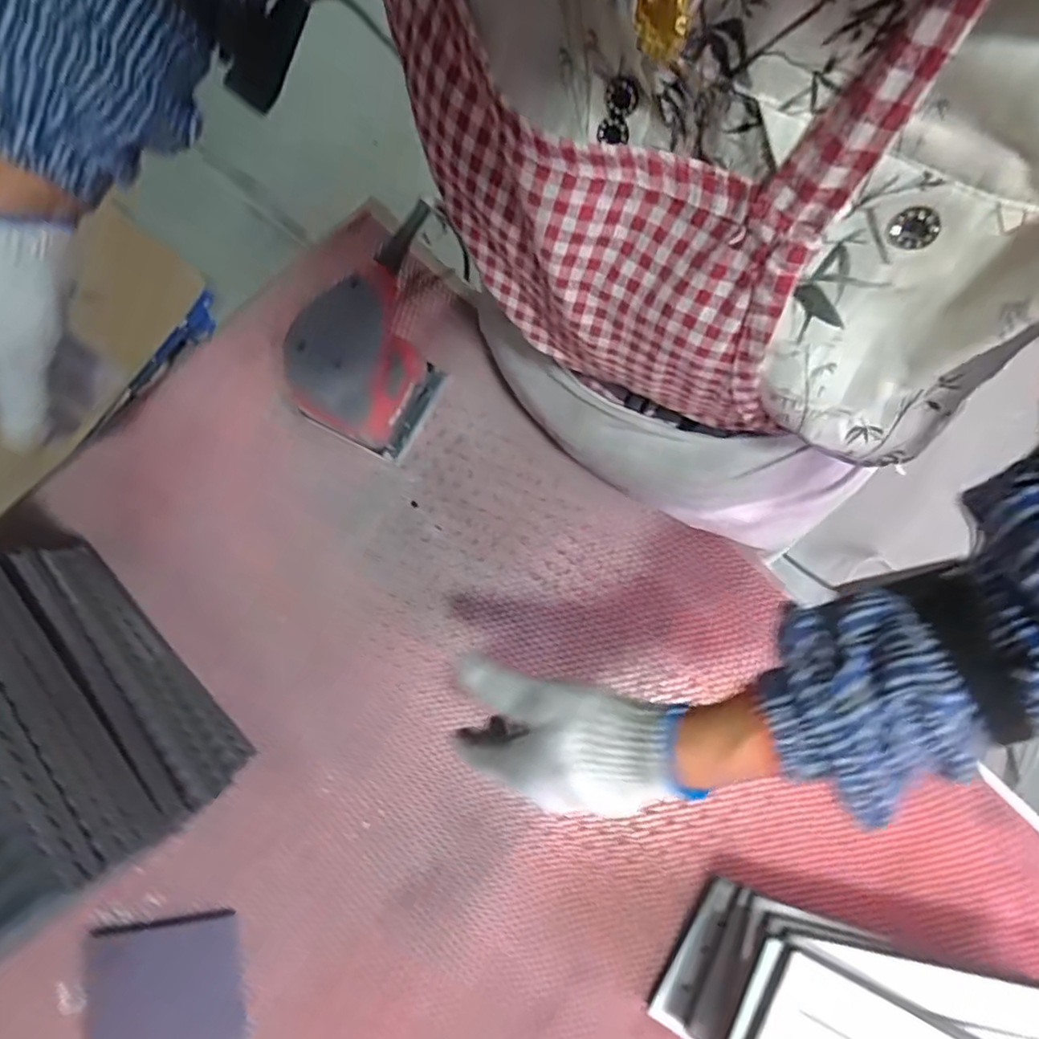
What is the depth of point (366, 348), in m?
0.506
